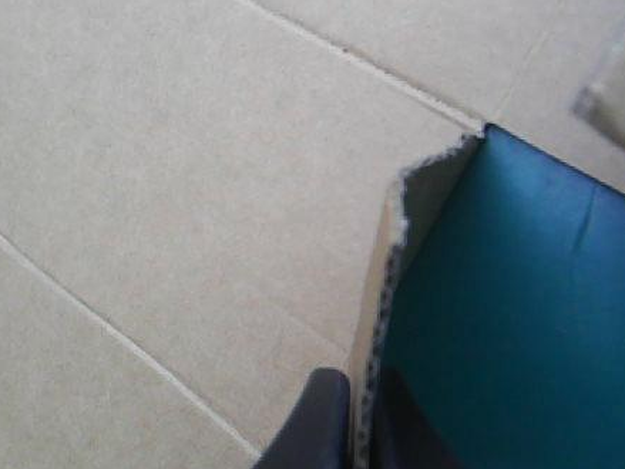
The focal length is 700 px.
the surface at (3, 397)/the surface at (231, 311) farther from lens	surface at (3, 397)
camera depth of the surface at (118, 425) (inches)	8
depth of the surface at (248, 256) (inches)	7
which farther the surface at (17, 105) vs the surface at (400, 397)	surface at (17, 105)
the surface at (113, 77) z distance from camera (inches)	8
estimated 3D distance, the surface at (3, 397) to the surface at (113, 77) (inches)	4
